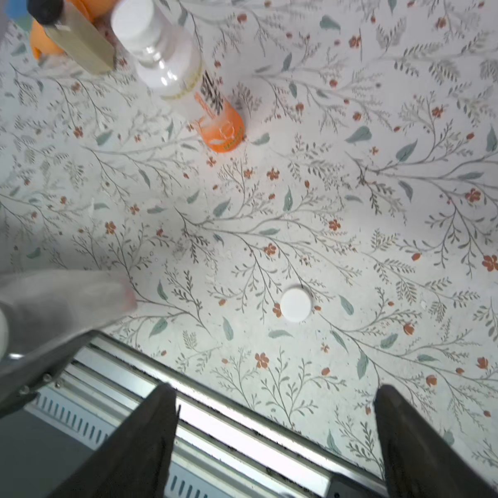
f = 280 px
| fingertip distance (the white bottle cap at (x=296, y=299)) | 10 in |
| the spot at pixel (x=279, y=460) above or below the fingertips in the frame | below |
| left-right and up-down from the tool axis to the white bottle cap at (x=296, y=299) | right 1 in / down 5 in |
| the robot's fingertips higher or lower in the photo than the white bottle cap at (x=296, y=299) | lower |
